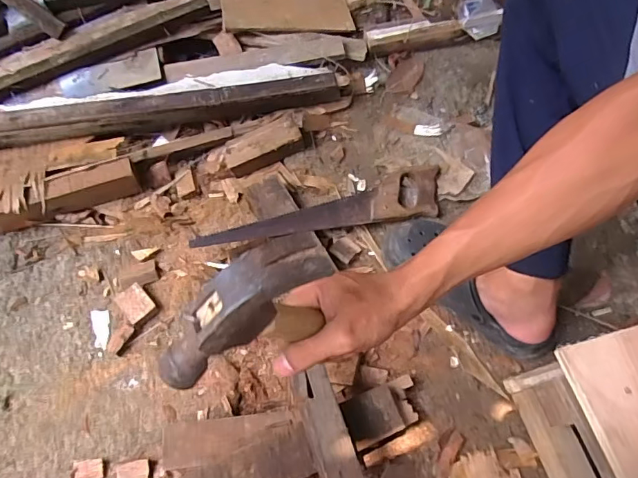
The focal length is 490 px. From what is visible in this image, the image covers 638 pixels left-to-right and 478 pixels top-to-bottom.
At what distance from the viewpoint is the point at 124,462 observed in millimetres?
664

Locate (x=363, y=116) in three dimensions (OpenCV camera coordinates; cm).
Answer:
(8.5, -23.6, 92.7)

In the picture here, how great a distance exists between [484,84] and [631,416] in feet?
2.297

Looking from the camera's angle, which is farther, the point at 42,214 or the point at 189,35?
the point at 189,35

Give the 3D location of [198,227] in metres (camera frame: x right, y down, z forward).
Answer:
(-0.206, -0.020, 0.839)

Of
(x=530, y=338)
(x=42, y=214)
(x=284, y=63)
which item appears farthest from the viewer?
(x=284, y=63)

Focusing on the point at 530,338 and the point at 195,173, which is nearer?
the point at 530,338

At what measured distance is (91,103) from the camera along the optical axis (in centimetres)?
81.9

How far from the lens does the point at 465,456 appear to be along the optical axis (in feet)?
2.185

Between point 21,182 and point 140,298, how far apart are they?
286 millimetres

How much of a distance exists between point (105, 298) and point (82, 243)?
115 mm

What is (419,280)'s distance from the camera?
386 millimetres

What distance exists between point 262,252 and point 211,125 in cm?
65.6

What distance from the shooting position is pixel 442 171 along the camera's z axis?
0.850 meters

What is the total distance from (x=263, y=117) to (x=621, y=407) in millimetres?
700

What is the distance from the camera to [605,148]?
13.97 inches

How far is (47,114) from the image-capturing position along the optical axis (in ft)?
2.648

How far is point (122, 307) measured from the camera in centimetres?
74.5

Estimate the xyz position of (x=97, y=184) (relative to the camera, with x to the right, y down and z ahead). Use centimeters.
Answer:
(-37.0, -9.1, 81.5)

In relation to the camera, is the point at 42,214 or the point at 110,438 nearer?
the point at 110,438

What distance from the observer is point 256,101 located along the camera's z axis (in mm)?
869

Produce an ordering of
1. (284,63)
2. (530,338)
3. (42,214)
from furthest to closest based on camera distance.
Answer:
(284,63), (42,214), (530,338)

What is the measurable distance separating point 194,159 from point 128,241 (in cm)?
19.5
